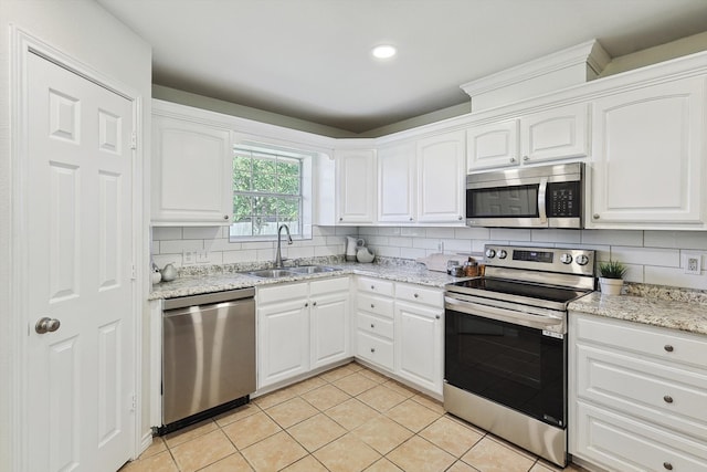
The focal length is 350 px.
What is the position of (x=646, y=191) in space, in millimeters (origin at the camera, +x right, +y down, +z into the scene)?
(1635, -246, 1938)

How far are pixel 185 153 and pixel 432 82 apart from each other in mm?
1970

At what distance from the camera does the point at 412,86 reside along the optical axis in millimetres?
2836

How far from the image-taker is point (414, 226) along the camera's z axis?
321 centimetres

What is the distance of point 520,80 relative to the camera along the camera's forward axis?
2498 millimetres

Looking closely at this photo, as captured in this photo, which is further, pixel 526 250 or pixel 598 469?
pixel 526 250

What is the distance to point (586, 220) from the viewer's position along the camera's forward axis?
2154 mm

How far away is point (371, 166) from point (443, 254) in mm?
1145

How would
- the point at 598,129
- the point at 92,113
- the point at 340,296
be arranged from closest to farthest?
the point at 92,113
the point at 598,129
the point at 340,296

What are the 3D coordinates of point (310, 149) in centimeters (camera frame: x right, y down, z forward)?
(-42, -86, 347)

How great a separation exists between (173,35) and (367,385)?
9.37 feet

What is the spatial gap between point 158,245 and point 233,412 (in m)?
1.38

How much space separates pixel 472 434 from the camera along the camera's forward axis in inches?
88.8

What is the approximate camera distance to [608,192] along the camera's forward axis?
6.81ft

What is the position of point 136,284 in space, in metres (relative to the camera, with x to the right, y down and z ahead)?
(-1.27, 0.28, 2.04)

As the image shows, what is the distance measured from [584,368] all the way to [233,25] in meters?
2.71

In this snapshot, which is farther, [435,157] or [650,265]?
[435,157]

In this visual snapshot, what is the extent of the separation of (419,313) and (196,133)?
7.21 feet

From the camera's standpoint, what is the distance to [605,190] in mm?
2080

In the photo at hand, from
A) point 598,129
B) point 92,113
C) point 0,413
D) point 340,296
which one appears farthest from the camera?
point 340,296

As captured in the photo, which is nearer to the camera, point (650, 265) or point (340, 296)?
point (650, 265)

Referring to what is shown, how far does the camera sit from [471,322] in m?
2.36

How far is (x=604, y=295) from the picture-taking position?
2.14 metres
